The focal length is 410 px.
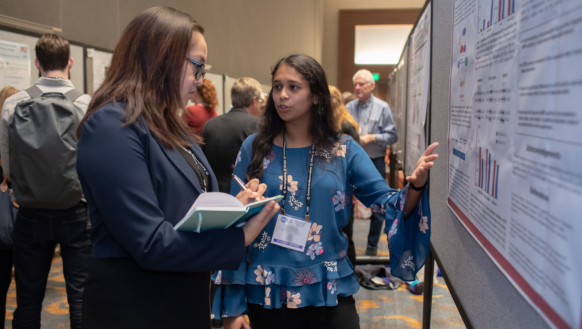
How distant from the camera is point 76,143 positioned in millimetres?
2033

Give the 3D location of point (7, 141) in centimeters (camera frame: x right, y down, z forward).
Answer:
(-143, -11, 205)

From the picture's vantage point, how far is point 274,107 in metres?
1.61

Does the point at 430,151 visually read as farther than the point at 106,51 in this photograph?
No

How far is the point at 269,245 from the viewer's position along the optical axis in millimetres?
1380

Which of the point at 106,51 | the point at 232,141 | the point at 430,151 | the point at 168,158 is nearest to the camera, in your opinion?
the point at 168,158

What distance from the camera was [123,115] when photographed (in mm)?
914

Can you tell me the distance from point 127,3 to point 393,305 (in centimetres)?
383

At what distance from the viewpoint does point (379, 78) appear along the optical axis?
39.7 feet

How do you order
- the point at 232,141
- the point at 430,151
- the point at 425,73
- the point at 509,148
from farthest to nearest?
the point at 232,141 → the point at 425,73 → the point at 430,151 → the point at 509,148

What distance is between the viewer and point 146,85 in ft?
3.25

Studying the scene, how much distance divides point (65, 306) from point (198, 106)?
1927mm

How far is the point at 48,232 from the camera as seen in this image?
6.45ft

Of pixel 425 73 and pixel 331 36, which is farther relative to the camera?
pixel 331 36

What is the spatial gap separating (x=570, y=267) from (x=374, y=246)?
3.68 meters

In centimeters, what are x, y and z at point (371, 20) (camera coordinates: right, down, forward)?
(241, -428, 1210)

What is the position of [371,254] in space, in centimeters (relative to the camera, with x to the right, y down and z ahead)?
(80, 90, 404)

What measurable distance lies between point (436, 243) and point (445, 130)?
18.1 inches

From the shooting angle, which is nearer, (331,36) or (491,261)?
(491,261)

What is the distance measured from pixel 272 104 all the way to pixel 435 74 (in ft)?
2.12

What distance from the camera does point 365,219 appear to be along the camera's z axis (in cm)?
588

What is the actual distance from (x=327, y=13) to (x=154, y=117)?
12.7 m

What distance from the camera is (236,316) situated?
137 cm
